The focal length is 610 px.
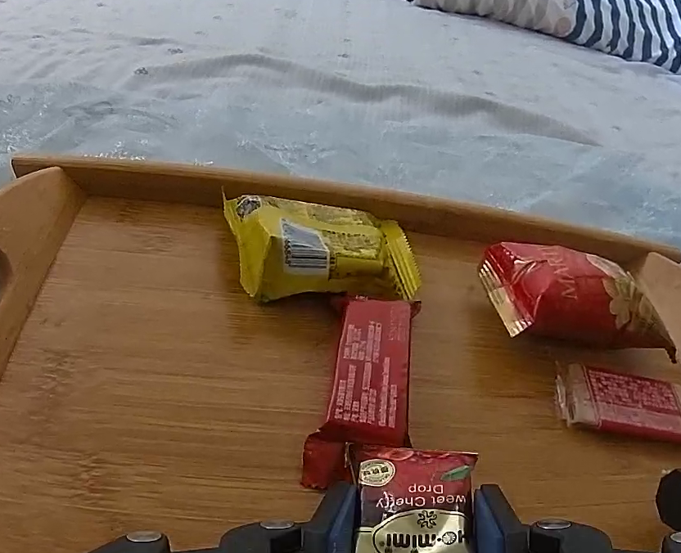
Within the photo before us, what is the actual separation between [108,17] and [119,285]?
49.2 cm

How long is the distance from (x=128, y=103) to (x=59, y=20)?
29.7 centimetres

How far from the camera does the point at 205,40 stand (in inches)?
21.96

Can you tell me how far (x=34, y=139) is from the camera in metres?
0.32

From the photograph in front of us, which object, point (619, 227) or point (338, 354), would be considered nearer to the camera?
point (338, 354)

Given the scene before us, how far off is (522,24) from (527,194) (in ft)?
2.52

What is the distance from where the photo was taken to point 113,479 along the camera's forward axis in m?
0.17

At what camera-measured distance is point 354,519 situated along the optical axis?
128 millimetres

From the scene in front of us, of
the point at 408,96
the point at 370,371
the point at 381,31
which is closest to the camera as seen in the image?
the point at 370,371

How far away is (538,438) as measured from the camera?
20.8cm

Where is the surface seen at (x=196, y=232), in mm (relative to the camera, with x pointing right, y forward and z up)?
(-65, 271, 20)

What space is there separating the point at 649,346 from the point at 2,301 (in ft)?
0.88

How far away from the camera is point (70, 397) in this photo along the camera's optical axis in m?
0.19

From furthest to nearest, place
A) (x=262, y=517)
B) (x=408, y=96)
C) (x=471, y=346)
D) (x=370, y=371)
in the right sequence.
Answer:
(x=408, y=96)
(x=471, y=346)
(x=370, y=371)
(x=262, y=517)

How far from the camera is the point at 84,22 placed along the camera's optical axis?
0.58 m

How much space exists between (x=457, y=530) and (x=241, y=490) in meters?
0.07

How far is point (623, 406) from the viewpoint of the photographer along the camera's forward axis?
8.60 inches

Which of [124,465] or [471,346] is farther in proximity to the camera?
[471,346]

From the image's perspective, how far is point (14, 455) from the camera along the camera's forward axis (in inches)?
6.48

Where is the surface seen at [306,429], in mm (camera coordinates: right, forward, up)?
(-12, 195, -49)

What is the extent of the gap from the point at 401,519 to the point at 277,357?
96mm

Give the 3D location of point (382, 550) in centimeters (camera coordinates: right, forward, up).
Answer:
(0.8, 12.8, -6.1)

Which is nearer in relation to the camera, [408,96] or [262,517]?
[262,517]
